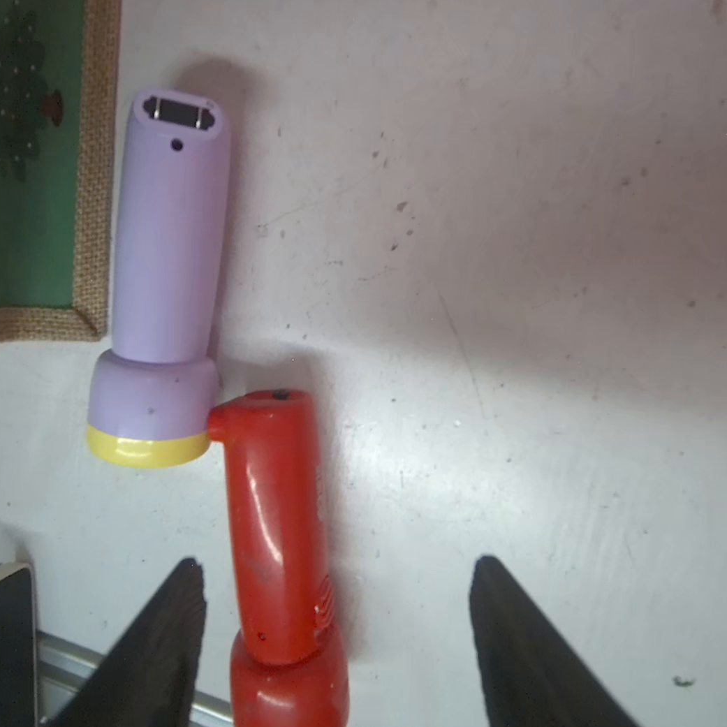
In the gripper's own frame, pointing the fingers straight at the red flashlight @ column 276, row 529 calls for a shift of 0.022 m left and 0.045 m down.
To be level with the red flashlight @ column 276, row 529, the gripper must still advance 0.051 m.
